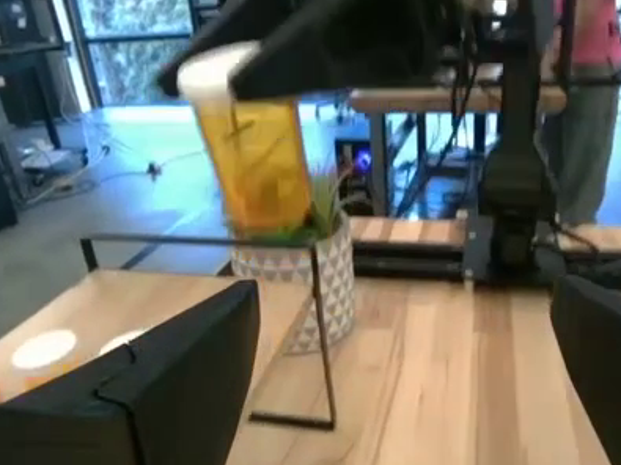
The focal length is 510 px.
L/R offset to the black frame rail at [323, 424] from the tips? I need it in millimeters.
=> Roughly 41 millimeters left for the black frame rail at [323, 424].
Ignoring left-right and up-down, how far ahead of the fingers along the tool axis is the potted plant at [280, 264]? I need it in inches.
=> 13.7 inches in the pointing direction.
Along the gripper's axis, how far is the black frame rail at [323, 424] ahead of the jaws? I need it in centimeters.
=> About 26.0 centimeters, forward only.
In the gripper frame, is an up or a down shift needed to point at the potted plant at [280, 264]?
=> In the end effector's frame, pointing straight at the potted plant at [280, 264] requires the gripper to move down.
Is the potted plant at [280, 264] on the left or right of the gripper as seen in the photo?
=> My answer: left.
